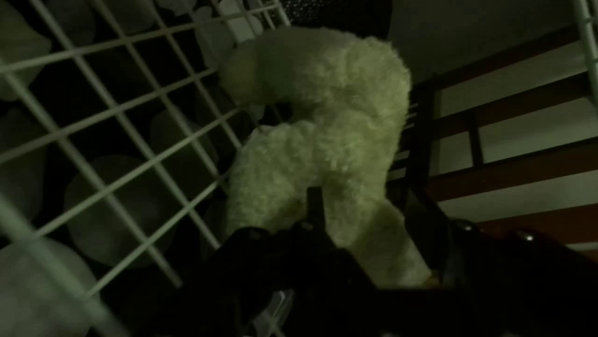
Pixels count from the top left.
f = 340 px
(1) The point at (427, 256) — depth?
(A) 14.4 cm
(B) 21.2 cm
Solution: (A)
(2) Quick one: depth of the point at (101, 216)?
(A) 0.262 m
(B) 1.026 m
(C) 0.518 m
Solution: (A)
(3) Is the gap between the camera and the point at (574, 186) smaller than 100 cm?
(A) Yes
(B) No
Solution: (A)
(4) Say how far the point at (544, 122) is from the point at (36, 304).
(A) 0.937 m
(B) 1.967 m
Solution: (A)
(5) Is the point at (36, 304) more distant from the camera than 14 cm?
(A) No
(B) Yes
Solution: (B)
